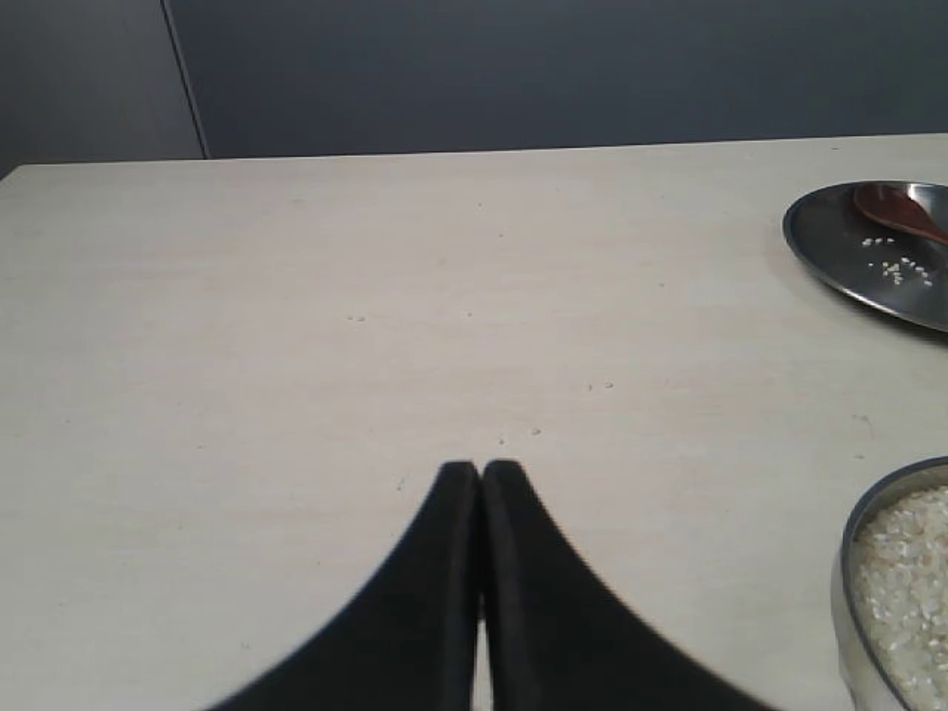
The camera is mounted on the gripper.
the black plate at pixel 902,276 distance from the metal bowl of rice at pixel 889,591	306 millimetres
